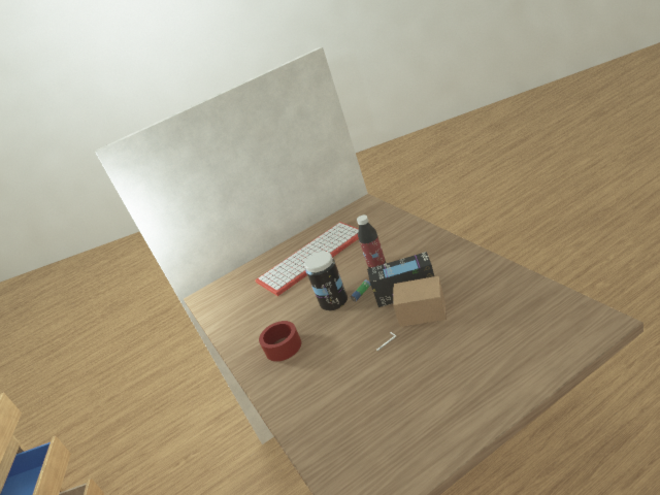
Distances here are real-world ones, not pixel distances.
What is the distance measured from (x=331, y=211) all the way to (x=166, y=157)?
616 millimetres

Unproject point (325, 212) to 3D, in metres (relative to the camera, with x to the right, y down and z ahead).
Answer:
(-0.017, -0.123, 1.994)

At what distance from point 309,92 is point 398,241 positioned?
56.7cm

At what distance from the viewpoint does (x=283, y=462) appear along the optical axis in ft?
6.918

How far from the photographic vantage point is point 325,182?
1.951 metres

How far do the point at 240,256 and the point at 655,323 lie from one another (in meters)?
1.568

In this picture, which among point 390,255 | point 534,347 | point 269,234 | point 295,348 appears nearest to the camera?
point 534,347

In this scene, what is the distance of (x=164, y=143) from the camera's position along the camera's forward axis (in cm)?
164.2

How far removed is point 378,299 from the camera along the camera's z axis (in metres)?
1.453

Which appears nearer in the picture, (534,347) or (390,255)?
(534,347)

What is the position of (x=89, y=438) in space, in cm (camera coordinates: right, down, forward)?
(-109.7, 87.1, 255.2)

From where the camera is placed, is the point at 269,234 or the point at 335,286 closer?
the point at 335,286

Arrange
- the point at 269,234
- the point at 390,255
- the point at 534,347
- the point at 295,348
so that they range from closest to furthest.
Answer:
1. the point at 534,347
2. the point at 295,348
3. the point at 390,255
4. the point at 269,234

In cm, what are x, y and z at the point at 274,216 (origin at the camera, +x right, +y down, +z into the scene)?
(-18.7, -10.7, 189.9)

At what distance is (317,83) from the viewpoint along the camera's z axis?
181.3 centimetres

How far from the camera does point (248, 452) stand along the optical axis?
220.2 centimetres

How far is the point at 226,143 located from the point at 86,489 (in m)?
1.436

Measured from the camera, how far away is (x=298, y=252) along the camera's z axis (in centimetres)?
179.7

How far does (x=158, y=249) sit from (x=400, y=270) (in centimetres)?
78.1

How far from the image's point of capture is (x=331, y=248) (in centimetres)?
176.2

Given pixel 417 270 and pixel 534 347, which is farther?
pixel 417 270

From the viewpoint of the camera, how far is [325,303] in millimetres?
1502

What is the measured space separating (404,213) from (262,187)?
47.4 centimetres
